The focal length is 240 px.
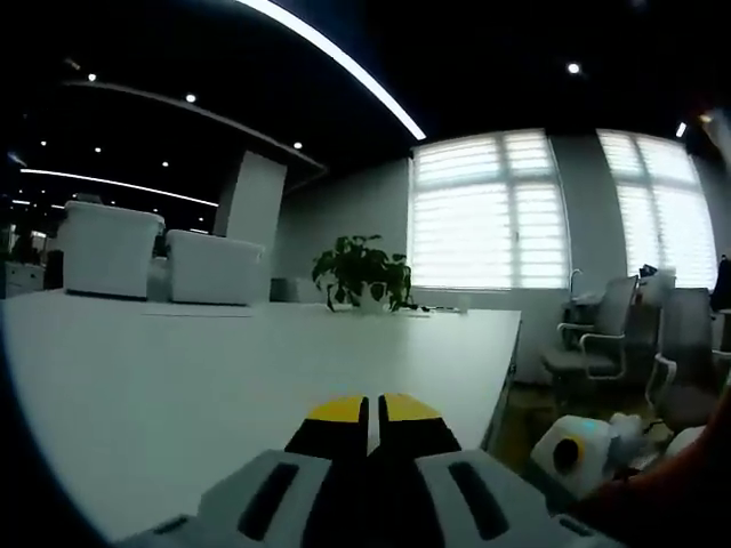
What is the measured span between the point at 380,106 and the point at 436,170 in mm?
1059

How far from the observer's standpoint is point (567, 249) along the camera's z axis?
1783mm

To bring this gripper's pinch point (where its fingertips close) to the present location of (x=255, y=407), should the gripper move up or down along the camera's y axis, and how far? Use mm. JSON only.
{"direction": "down", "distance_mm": 43}

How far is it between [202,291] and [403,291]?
81.4cm

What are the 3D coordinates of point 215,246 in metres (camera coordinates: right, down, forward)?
(-0.563, -0.115, 0.723)

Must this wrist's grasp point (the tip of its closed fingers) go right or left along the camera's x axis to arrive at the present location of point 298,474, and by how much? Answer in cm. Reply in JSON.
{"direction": "left", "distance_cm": 1.9}

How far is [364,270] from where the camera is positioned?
96.9 cm

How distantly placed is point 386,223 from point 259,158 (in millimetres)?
2062

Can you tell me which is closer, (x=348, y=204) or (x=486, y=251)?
(x=486, y=251)

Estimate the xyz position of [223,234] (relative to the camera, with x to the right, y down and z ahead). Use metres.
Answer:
(-1.892, -0.551, 2.588)

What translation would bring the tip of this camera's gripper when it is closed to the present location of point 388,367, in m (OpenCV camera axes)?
(0.021, 0.056, 0.153)

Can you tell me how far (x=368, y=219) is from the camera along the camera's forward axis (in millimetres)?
3125

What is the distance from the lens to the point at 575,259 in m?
1.702

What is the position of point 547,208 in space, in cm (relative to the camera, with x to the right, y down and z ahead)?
(177.3, -71.2, 191.3)

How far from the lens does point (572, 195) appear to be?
1719 mm

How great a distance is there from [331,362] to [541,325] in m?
2.281

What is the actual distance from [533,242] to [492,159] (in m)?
1.069

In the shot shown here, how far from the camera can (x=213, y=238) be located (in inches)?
28.05

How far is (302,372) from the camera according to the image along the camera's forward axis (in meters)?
0.234

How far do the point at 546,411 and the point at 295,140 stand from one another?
13.580 feet

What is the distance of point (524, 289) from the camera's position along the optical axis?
1.984 meters

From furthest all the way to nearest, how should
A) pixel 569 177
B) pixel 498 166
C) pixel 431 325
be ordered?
1. pixel 498 166
2. pixel 569 177
3. pixel 431 325

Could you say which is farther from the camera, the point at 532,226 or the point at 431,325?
the point at 532,226

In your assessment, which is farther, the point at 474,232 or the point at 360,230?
the point at 360,230

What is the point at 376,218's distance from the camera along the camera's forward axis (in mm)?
3045

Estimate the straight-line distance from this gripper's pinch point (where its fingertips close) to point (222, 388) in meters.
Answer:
0.136

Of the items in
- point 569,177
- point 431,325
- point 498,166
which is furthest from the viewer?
point 498,166
